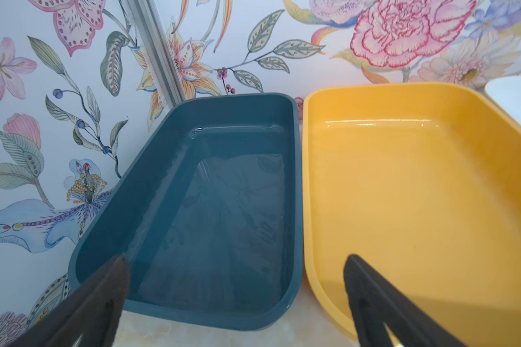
1. Suppose the image is mirrored so that its left and right trade places. Is the yellow tray at (423, 195) then on the left or right side?
A. left
B. right
A
2. Which side of centre, left or right, is the only one the part of the yellow tray at (423, 195) is absent from?
A. left
B. right
A
